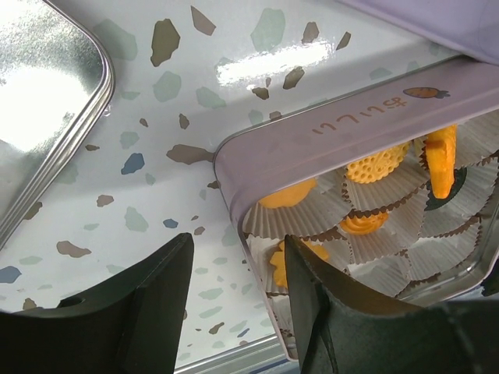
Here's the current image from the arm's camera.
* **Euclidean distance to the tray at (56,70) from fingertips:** 10.9 cm
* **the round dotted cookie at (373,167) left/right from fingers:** Right: 8.4 cm
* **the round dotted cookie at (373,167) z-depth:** 19.3 cm
